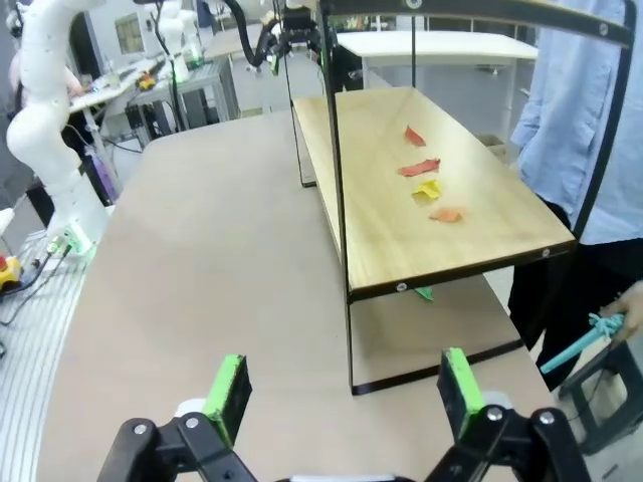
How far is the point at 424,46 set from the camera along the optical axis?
1.52m

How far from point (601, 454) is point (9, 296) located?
192.6 centimetres

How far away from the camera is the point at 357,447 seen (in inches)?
12.05

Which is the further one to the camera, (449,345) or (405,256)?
(449,345)

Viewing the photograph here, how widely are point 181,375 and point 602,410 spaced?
136.3cm

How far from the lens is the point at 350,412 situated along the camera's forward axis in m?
0.33

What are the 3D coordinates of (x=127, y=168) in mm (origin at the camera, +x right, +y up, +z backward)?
(-1364, 561, -2241)

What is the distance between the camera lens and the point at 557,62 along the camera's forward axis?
42.1 cm

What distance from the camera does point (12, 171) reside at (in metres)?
2.65

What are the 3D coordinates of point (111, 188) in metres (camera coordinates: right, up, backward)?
(-1.486, 0.423, -2.230)

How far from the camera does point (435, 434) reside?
12.03 inches

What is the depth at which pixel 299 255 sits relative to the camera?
0.51 meters

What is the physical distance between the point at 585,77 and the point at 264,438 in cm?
61.0

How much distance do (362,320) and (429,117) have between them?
0.28m

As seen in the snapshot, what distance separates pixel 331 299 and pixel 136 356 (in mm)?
258

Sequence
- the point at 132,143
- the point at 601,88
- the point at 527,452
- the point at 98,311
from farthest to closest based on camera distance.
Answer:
the point at 132,143, the point at 98,311, the point at 601,88, the point at 527,452

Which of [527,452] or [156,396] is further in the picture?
[156,396]

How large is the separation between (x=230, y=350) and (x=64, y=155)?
629 millimetres

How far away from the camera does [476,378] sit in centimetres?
34.3

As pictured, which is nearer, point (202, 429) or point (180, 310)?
point (202, 429)

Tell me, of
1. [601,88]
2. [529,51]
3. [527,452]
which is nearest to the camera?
[527,452]

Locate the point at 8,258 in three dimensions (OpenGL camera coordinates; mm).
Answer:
(-835, -28, -704)

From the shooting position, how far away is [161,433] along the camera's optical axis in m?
0.09
